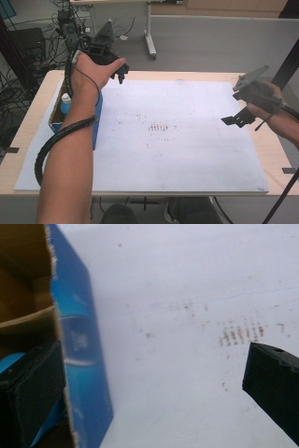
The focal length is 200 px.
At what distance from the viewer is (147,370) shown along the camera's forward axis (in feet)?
1.086

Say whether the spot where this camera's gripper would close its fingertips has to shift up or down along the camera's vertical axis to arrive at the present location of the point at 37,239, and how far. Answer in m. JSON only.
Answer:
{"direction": "up", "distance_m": 0.120}

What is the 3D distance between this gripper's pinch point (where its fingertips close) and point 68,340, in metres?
0.098

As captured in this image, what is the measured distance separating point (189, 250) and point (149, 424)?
291 mm

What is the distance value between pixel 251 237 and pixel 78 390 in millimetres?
348

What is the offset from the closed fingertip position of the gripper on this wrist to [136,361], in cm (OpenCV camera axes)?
(-2.3, 3.4, 21.7)

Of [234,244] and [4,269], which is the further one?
[234,244]

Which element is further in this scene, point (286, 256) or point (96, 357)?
point (286, 256)

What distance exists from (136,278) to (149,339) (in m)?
0.102

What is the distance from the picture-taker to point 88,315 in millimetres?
272

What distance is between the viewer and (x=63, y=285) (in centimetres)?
18.7

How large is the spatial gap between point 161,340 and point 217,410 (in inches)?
5.67

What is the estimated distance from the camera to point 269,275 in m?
0.341

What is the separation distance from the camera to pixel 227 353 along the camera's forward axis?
0.336 m

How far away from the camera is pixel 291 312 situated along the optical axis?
0.341 metres

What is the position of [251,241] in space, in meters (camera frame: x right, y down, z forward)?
(0.164, -0.154, 0.341)

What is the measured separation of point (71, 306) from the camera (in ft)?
0.667

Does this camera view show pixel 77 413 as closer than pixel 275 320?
Yes

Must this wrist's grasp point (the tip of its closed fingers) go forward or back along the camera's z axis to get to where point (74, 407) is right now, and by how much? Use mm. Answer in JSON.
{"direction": "forward", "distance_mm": 55}

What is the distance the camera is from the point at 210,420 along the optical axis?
0.334m

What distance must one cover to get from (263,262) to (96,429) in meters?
0.350

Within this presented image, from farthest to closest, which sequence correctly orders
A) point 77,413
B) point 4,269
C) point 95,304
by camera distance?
point 95,304 → point 4,269 → point 77,413

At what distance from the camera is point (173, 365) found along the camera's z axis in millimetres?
333

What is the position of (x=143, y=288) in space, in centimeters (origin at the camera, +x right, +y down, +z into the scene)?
(-1.1, -7.9, 33.3)

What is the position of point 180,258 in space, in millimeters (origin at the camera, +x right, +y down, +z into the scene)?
(50, -126, 336)

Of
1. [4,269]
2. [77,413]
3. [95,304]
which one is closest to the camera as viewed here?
[77,413]

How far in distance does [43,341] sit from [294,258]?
0.426 m
